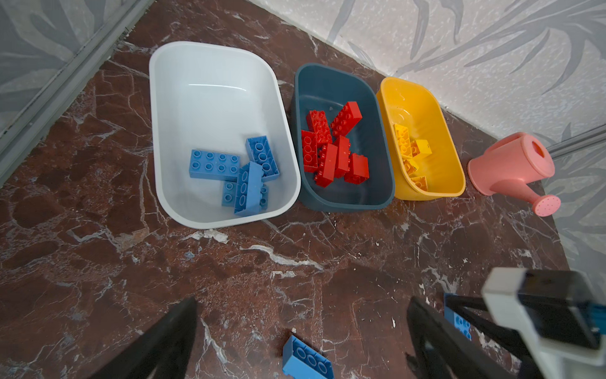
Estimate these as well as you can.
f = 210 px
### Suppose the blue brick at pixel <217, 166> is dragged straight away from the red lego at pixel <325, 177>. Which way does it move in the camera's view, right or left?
left

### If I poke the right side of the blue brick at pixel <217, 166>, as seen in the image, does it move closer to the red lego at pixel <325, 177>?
no

